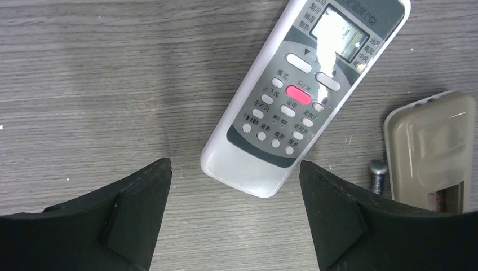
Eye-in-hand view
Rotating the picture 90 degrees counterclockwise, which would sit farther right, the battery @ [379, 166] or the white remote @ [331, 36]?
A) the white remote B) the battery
B) the battery
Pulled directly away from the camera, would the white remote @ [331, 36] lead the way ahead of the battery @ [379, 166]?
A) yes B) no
B) no
